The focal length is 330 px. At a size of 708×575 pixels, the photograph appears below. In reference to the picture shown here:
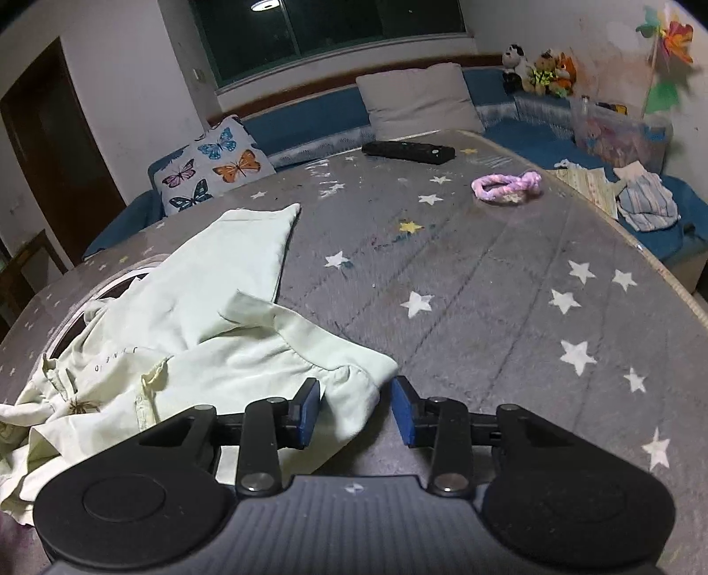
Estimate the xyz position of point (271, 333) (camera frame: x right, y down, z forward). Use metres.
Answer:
(-0.049, 0.016, 0.192)

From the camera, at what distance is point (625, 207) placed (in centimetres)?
69.3

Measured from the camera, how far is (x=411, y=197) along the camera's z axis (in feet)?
1.13

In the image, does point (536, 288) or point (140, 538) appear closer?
point (140, 538)

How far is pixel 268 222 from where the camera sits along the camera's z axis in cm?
36.8

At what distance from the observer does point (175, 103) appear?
5.085ft

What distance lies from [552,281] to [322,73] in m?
2.51

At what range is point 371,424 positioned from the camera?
0.15m

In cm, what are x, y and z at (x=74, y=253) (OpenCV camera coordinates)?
(-244.1, -46.3, 206.1)

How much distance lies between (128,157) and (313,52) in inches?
62.67

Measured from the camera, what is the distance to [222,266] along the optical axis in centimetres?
31.1

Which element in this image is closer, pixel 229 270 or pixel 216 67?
pixel 229 270

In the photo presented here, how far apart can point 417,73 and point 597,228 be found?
167.7 centimetres

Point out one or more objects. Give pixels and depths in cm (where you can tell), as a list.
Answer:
- black remote [407,152]: 43.7 cm
- garment [212,327]
- pink hair tie [506,186]

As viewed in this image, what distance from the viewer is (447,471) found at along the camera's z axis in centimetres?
6.0

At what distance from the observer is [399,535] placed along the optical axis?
0.04m

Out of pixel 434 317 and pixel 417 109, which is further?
pixel 417 109

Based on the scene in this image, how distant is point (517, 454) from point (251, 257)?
30.1 cm
